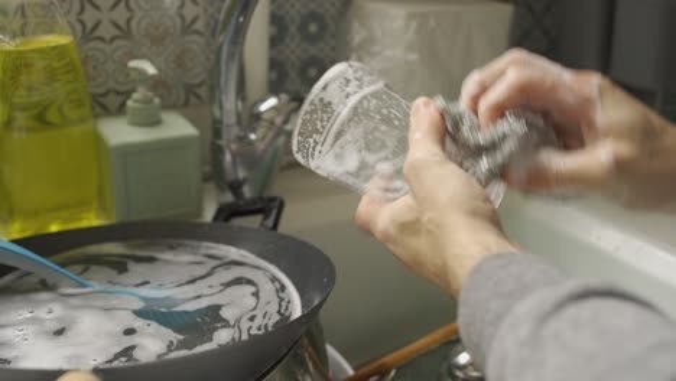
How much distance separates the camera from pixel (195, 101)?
124.6cm

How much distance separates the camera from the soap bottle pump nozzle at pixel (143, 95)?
110.8cm

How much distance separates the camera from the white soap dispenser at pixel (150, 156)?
110.2cm

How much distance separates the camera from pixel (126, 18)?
117.5cm

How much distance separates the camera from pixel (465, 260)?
75.9cm

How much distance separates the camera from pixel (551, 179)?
82.0cm

